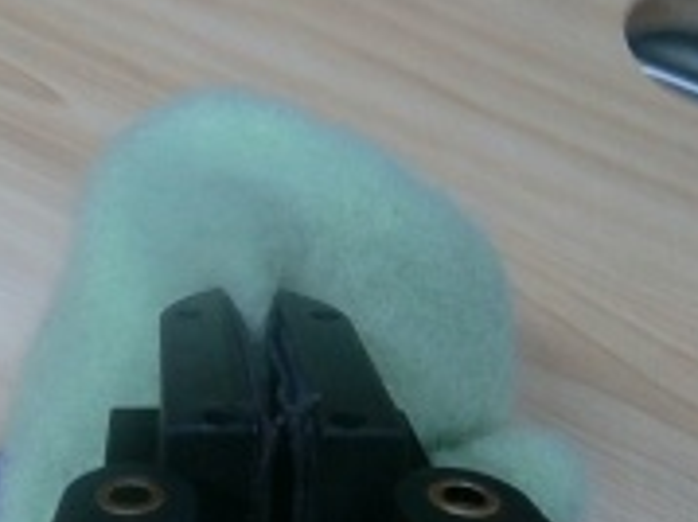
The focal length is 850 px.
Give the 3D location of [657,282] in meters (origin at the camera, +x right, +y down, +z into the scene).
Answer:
(0.066, 0.005, 0.207)

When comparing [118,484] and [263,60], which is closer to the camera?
[118,484]

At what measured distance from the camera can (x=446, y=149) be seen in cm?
22.1

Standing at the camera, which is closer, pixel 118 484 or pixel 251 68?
pixel 118 484

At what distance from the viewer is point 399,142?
0.221 m

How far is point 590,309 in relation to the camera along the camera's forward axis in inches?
7.88

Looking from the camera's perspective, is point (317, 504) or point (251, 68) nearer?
point (317, 504)

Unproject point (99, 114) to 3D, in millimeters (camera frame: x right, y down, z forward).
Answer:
(-64, -38, 214)

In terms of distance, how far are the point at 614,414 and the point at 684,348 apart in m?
0.024

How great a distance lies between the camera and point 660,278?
0.208 meters

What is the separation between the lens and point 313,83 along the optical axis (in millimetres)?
228

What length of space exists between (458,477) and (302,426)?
0.014 meters

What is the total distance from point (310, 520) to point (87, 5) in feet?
0.652

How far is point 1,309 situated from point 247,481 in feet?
0.408

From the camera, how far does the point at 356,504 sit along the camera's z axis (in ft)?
0.251

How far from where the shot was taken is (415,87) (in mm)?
232

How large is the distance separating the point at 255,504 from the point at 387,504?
0.012 m

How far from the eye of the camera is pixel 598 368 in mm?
192

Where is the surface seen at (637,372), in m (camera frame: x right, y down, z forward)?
(0.059, 0.024, 0.193)

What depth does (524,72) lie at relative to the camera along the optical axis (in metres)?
0.240

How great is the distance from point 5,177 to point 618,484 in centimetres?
15.2

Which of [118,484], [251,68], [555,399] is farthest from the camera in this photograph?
[251,68]

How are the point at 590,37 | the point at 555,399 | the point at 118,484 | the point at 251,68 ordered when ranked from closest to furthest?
the point at 118,484
the point at 555,399
the point at 251,68
the point at 590,37
